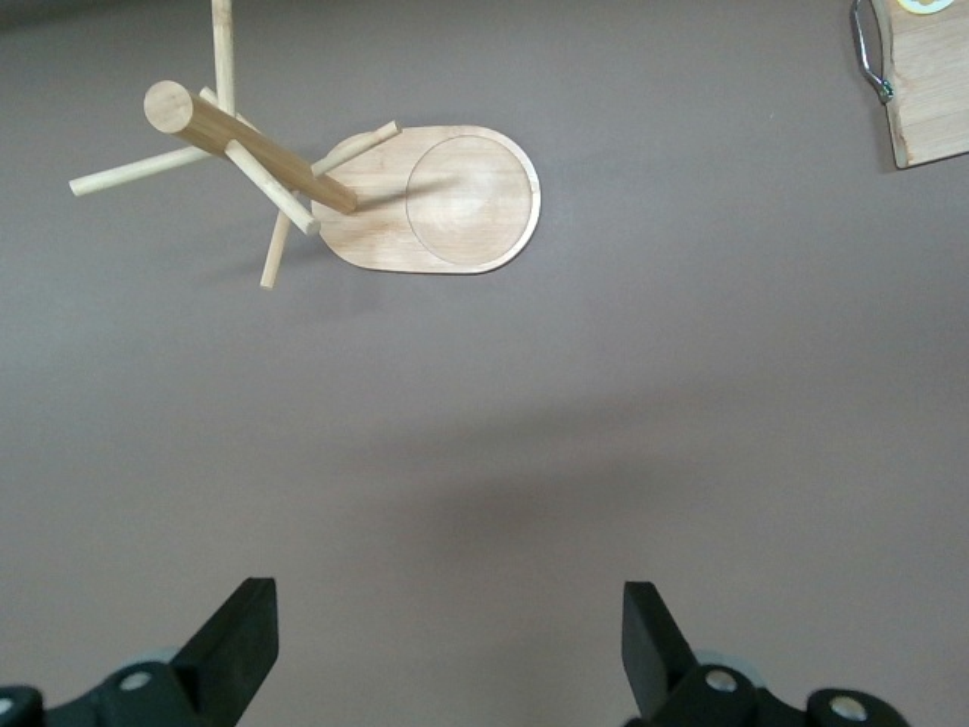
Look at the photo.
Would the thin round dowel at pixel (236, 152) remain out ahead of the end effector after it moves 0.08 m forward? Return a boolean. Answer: True
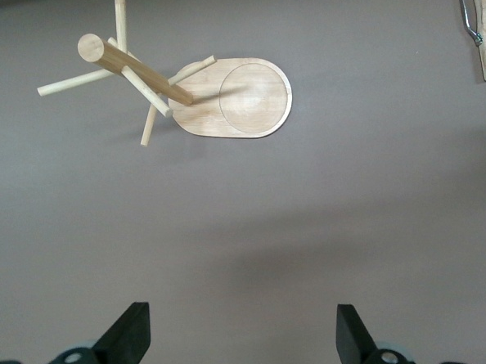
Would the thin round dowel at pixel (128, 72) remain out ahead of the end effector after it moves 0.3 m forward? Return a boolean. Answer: False
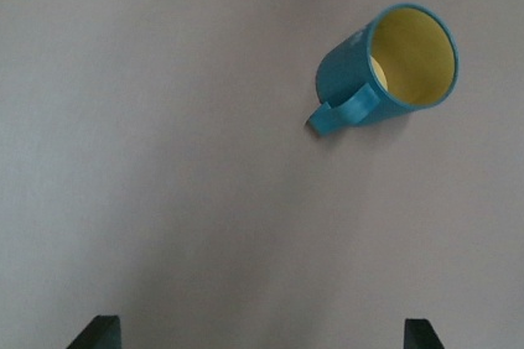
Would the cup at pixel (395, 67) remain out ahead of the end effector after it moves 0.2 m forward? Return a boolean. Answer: True
